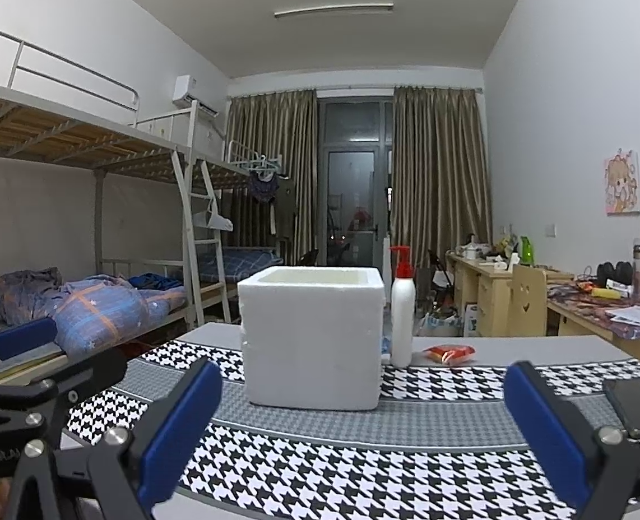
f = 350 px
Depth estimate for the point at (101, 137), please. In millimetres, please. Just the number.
1583

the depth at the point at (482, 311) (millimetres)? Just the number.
2054

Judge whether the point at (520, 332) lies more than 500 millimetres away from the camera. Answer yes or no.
Yes.

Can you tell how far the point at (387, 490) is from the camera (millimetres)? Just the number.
250

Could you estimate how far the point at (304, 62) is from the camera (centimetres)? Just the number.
393.0

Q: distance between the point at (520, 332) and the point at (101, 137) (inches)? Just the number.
92.6

